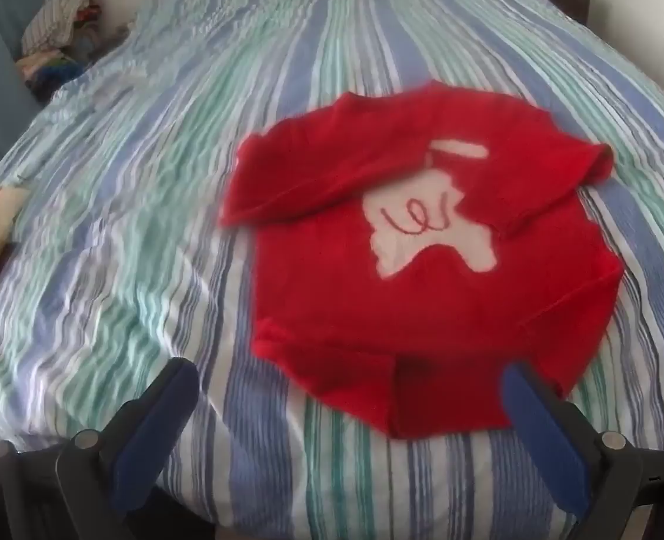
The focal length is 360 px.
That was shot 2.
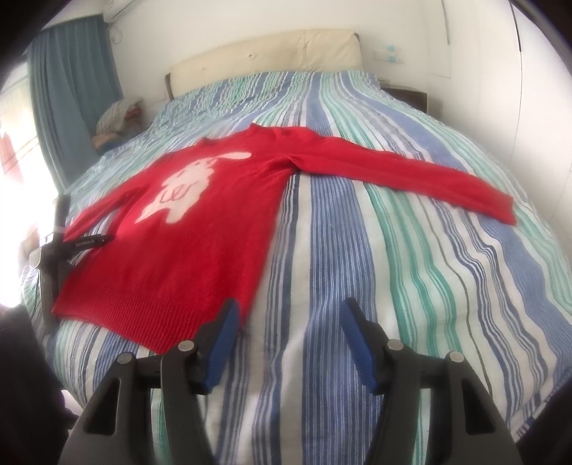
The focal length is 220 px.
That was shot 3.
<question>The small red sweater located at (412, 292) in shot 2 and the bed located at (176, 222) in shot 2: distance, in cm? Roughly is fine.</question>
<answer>~28 centimeters</answer>
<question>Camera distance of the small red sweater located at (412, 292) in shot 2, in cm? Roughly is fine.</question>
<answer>The depth is 30 centimeters.</answer>
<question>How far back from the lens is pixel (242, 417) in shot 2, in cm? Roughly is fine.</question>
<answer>It's roughly 26 centimeters from the lens.</answer>
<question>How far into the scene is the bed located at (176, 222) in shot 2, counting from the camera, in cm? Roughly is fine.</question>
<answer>About 40 centimeters.</answer>
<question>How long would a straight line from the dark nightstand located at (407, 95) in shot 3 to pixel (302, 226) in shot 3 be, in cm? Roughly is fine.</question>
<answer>approx 158 centimeters</answer>
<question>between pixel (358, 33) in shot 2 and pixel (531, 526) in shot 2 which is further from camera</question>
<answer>Pixel (358, 33) in shot 2, I'd say.</answer>
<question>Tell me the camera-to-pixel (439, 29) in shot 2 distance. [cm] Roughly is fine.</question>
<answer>It's 65 centimeters away.</answer>
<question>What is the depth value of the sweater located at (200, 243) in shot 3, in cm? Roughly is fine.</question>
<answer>It's roughly 21 centimeters from the lens.</answer>
